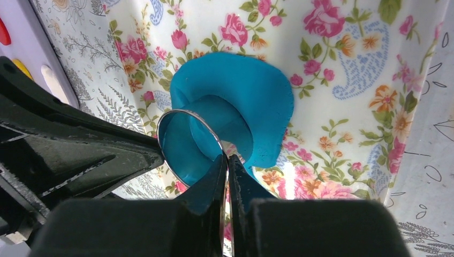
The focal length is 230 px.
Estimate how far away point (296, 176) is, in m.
0.173
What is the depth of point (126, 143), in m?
0.164
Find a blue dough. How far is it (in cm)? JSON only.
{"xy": [237, 77], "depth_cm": 15.6}
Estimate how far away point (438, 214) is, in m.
0.131
